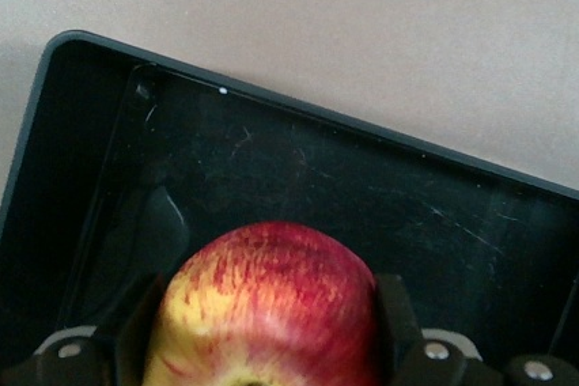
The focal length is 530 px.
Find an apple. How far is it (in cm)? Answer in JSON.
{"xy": [260, 333], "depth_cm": 12.8}
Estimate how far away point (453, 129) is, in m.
0.32
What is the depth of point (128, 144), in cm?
30.8
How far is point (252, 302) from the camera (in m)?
0.13
